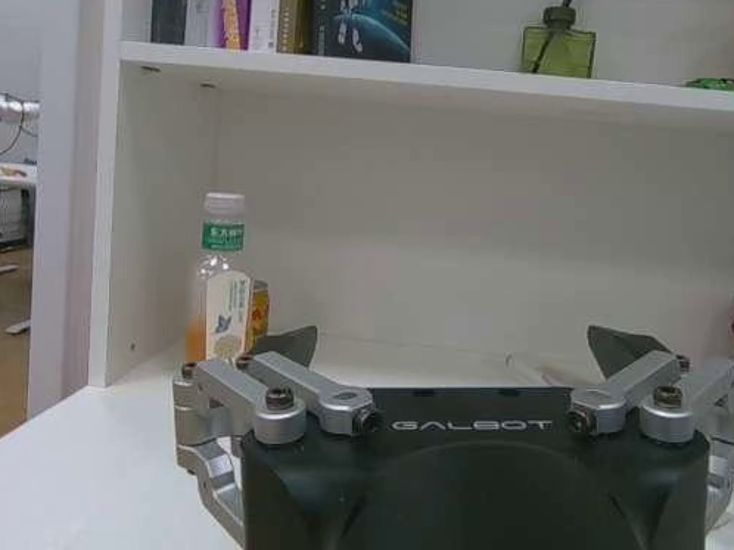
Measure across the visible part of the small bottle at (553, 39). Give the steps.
Actual size ~ 8.5 cm
Endpoints: (524, 37), (595, 44)
Size in the image = sqrt((595 - 524)**2 + (44 - 37)**2) = 71 px
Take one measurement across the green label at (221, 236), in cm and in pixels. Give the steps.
Actual size ~ 4.0 cm
Endpoints: (202, 236), (243, 238)
Size in the image = sqrt((243 - 202)**2 + (238 - 236)**2) = 41 px
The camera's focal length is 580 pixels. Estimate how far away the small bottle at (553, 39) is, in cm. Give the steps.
Distance = focal length * actual size / size in the image = 580 * 8.5 / 71 = 69.4 cm
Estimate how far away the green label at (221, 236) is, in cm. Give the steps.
Distance = focal length * actual size / size in the image = 580 * 4.0 / 41 = 56.6 cm
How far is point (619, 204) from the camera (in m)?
0.76
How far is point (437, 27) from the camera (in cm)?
75.3
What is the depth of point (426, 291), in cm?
78.4
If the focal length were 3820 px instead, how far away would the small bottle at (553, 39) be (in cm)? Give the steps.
Distance = focal length * actual size / size in the image = 3820 * 8.5 / 71 = 457.3 cm
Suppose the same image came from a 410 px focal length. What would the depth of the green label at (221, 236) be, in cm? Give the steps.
Distance = focal length * actual size / size in the image = 410 * 4.0 / 41 = 40.0 cm
